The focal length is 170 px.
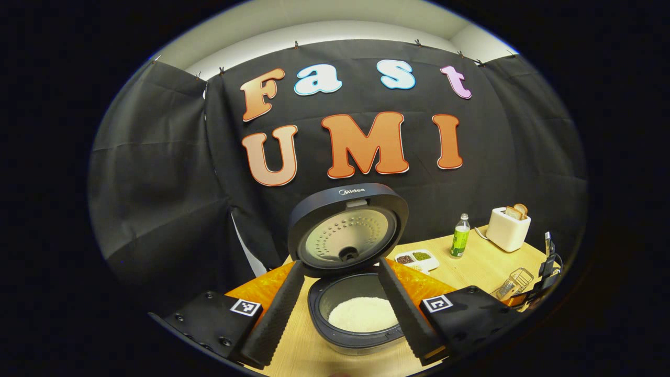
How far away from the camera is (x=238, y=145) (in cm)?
80.5

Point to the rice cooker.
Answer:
(360, 334)

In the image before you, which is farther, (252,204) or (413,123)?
(252,204)

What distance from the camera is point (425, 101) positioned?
0.600 m

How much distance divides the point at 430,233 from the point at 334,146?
0.650 metres

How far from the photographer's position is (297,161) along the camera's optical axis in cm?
73.1

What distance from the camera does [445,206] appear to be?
0.671 metres

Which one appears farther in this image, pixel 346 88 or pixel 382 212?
pixel 346 88

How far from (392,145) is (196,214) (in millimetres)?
984

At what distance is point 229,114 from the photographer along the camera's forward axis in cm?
75.5

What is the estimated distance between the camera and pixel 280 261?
40.95 inches

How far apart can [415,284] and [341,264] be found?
276 millimetres

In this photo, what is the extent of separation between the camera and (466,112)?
56.5 cm

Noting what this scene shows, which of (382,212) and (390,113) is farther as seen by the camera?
(390,113)

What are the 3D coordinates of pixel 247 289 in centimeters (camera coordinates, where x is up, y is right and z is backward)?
(-7.6, -6.0, -8.4)

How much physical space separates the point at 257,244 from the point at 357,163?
33.83 inches

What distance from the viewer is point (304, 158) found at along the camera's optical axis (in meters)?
0.724

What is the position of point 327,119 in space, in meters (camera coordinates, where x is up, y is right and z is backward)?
(0.357, -0.032, -0.667)
